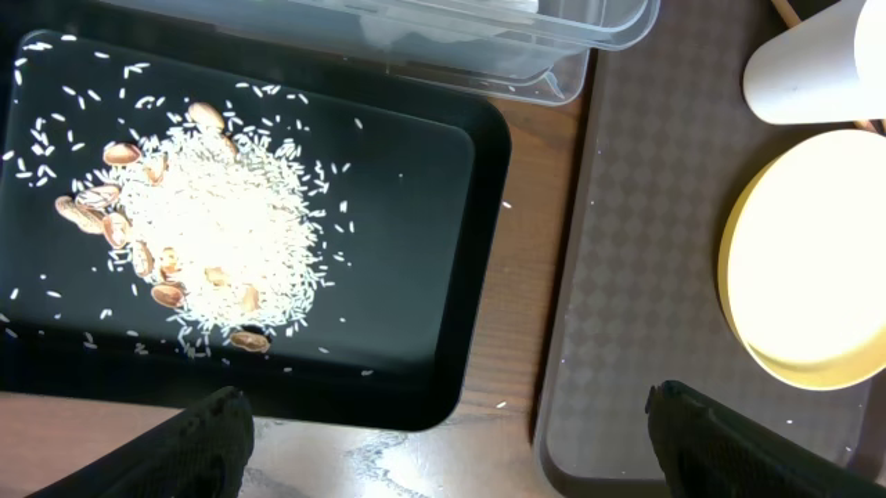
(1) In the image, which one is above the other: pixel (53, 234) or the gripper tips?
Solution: Pixel (53, 234)
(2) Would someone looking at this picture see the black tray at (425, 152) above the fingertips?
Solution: Yes
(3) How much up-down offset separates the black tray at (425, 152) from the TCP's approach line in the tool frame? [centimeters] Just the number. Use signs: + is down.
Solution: -0.5
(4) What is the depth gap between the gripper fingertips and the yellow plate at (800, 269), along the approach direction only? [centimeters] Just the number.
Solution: 21.9
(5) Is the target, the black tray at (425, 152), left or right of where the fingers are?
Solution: left
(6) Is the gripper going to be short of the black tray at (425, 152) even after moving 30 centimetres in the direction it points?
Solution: No
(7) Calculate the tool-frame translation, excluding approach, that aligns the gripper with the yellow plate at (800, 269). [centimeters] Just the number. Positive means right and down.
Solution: (26.2, 8.5)
